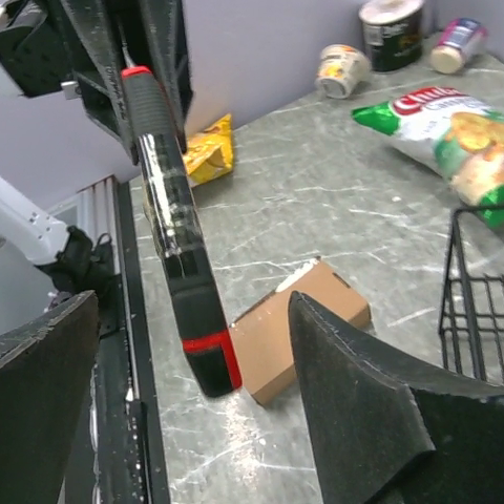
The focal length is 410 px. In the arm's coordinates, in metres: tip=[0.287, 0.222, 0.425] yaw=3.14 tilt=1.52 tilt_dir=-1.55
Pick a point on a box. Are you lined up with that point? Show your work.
Box: pixel (260, 335)
Spot straight below the gripper: (192, 300)
Gap right in the picture: about -0.065 m (measured parallel to the ground, though from here the point appears right of the landing spot)
Gap up in the picture: about 0.153 m (measured parallel to the ground, though from here the point appears below the landing spot)
Picture right, in the arm's axes = (cos(yaw), sin(yaw)) = (cos(3.14), sin(3.14)) = (-1.000, 0.002)
Picture up, in the arm's axes = (-sin(yaw), cos(yaw)) = (-0.002, -1.000)
Move = gap right * picture right + gap up * picture up = -0.065 * (-1.000, 0.002) + 0.153 * (-0.002, -1.000) = (0.065, -0.153) m
Target = tip + move = (0.287, 0.222) + (0.065, -0.153) = (0.352, 0.069) m
Length of the move = sqrt(0.065^2 + (-0.153)^2) = 0.166 m
Lined up (within 0.02 m)? 0.166 >= 0.02, so no
